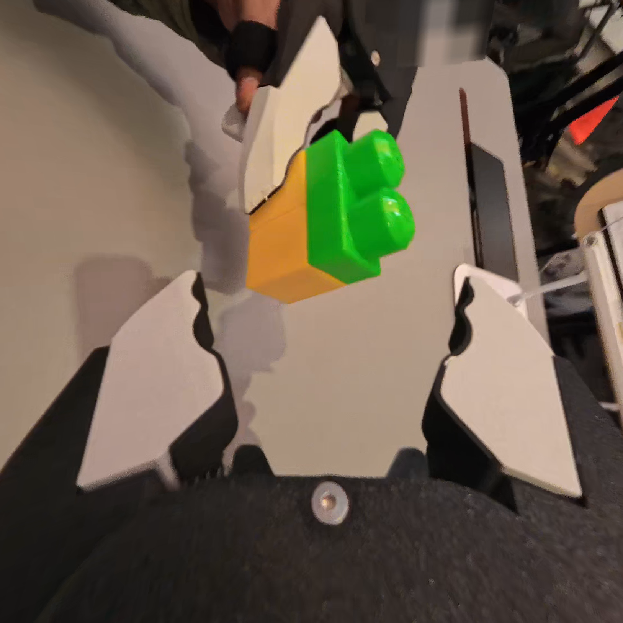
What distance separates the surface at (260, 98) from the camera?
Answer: 5.3 inches
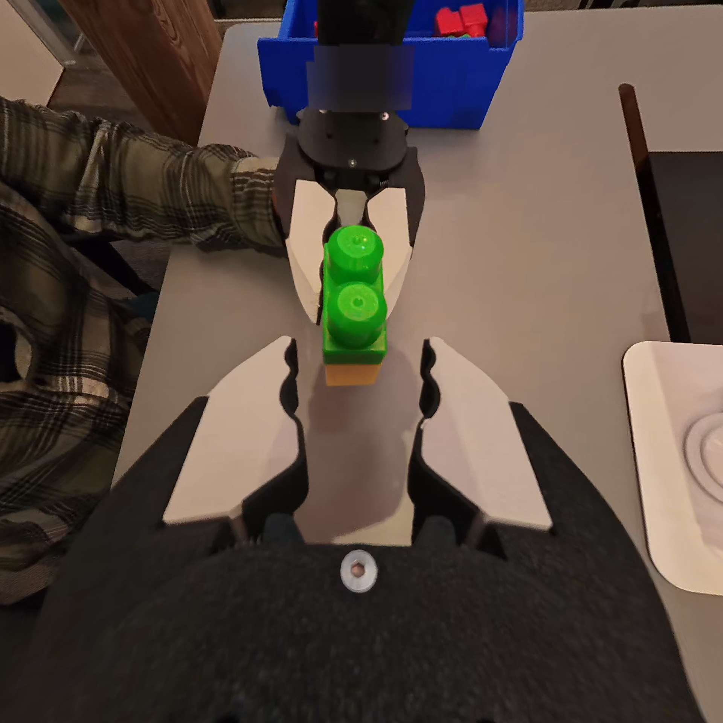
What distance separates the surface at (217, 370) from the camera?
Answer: 13.5 inches
